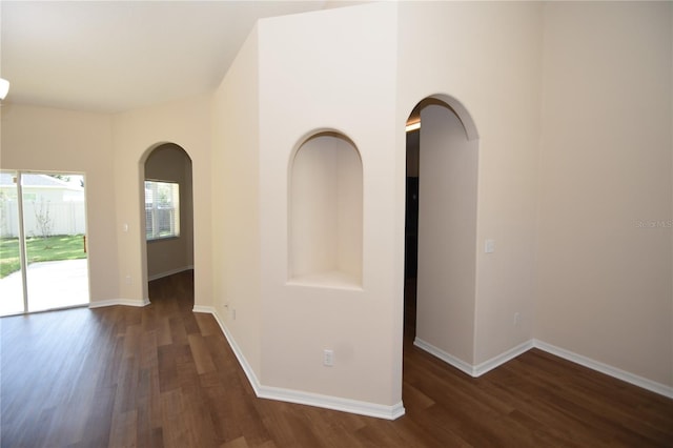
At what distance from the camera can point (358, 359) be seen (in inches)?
86.6

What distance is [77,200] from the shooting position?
14.2 ft

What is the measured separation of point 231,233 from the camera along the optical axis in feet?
10.4

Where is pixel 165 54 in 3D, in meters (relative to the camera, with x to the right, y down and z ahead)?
(-1.66, -1.65, 2.87)

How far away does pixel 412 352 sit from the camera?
3070 millimetres

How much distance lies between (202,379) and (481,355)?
2521 mm

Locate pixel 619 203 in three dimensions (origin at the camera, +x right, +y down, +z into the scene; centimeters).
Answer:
(245, -18, 255)

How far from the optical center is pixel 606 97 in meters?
2.60

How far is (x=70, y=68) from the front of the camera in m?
3.02

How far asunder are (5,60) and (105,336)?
117 inches

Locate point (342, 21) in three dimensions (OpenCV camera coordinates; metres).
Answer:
(0.04, -1.42, 2.07)

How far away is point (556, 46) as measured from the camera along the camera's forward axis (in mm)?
2873

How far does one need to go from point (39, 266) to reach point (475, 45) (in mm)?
6023

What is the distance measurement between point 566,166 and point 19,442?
4805 mm

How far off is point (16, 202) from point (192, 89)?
2826mm

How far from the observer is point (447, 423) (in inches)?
81.9

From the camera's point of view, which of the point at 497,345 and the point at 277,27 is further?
the point at 497,345

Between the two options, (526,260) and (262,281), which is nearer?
(262,281)

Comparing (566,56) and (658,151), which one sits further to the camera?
(566,56)

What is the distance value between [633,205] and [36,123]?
6.84 m

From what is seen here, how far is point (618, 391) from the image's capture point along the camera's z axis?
2.41 metres
